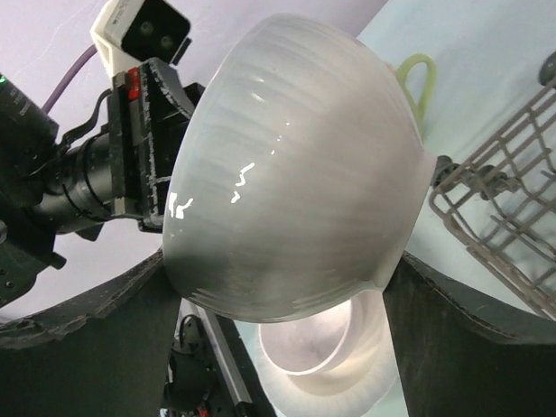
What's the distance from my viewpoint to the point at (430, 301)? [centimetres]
approximately 9.5 centimetres
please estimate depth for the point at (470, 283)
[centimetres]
approximately 34.6 centimetres
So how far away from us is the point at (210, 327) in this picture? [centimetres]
approximately 53.6 centimetres
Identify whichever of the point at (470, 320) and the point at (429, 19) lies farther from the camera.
the point at (429, 19)
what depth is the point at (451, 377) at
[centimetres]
approximately 8.3 centimetres
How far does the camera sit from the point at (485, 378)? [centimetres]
approximately 6.9 centimetres
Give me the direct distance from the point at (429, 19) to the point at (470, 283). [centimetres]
approximately 39.6 centimetres
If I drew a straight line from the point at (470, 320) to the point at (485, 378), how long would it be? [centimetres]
approximately 1.1 centimetres
